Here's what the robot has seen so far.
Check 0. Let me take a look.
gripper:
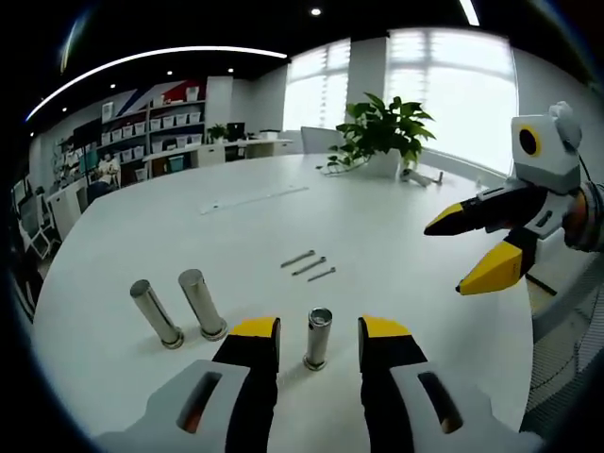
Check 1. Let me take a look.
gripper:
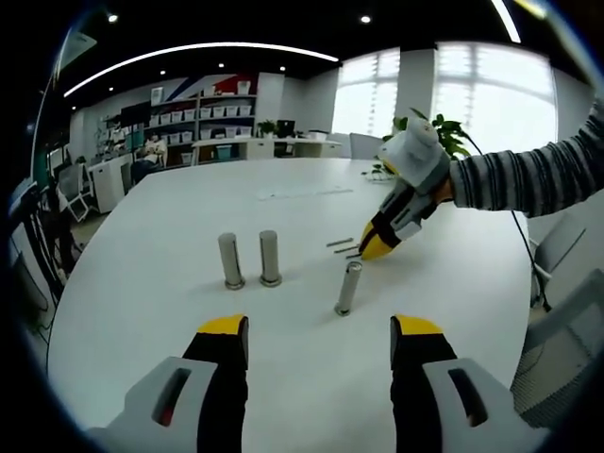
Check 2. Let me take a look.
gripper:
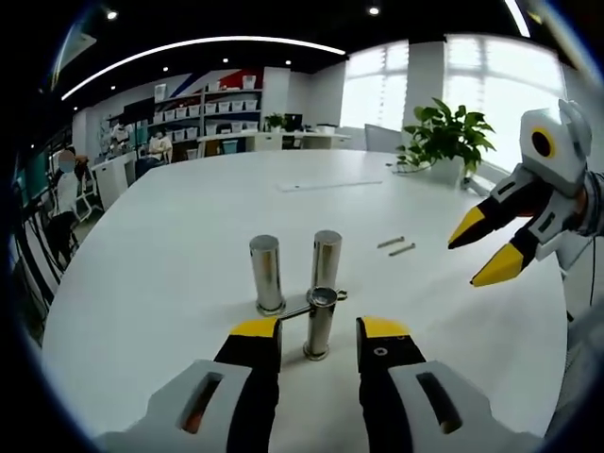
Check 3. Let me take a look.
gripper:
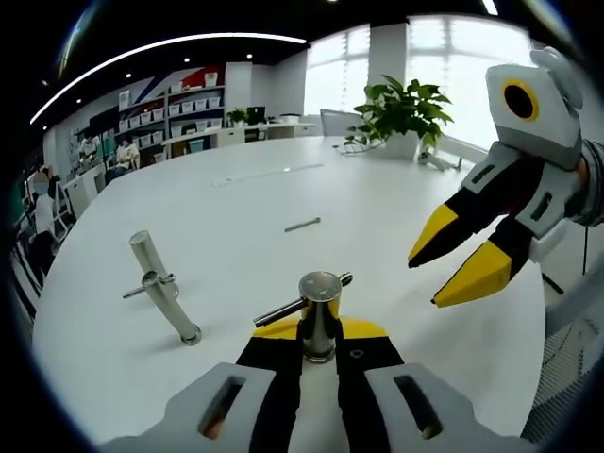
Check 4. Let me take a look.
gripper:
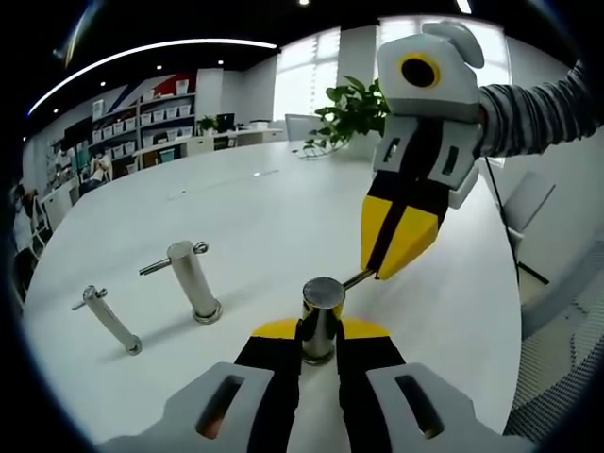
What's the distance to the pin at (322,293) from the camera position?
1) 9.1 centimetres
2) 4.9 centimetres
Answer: 1
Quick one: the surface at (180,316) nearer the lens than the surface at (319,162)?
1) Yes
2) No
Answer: 1
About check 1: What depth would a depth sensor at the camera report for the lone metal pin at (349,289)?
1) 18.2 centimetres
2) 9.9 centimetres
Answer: 1
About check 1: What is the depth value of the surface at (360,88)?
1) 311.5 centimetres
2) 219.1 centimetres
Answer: 1
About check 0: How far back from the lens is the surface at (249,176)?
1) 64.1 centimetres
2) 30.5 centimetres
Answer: 1
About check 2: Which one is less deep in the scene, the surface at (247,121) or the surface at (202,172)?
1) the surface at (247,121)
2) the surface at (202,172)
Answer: 2
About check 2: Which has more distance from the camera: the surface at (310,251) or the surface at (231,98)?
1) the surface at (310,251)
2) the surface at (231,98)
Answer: 2
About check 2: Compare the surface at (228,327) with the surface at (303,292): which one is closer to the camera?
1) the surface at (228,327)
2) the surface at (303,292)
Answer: 1
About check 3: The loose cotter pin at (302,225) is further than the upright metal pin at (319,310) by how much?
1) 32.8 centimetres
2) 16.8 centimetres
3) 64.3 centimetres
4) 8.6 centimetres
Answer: 2
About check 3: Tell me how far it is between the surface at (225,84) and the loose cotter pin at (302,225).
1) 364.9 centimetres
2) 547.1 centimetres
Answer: 2
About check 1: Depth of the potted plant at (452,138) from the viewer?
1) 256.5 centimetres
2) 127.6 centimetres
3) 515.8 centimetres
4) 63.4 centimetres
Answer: 4
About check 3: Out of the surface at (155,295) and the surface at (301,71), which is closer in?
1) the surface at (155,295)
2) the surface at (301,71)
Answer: 1
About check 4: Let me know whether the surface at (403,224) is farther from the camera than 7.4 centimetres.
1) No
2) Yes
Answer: 2
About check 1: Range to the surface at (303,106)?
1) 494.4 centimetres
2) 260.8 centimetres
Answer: 1
